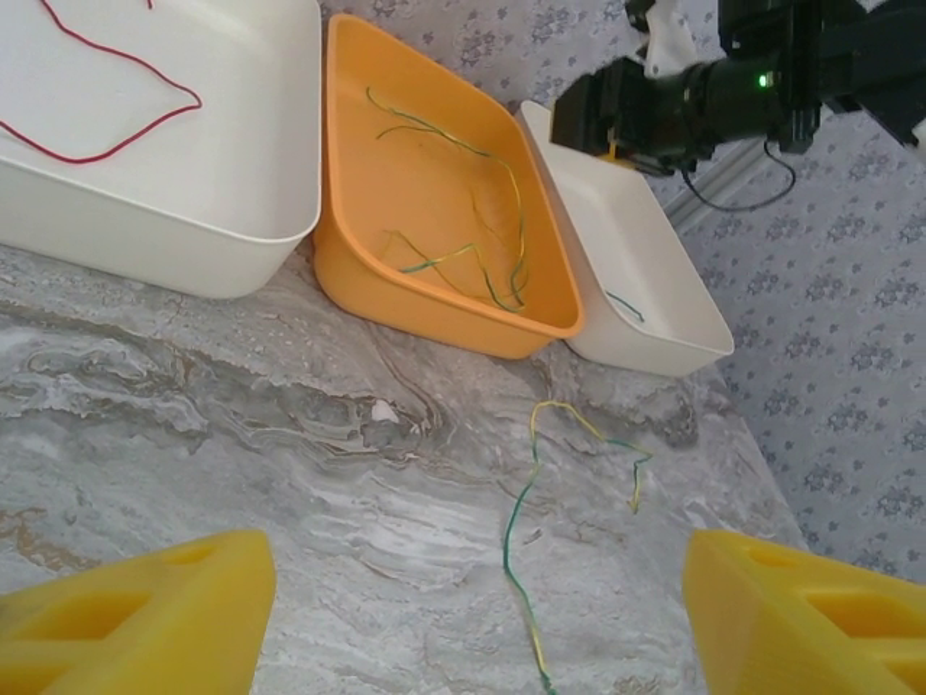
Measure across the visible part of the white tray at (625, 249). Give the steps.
Real span ≈ 37.0 cm
Edge pixels: (521, 107), (671, 375)
Span in the image = √((671 - 521)² + (375 - 107)²) = 307 px
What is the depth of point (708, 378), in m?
0.783
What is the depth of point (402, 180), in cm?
58.1
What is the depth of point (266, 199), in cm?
43.8
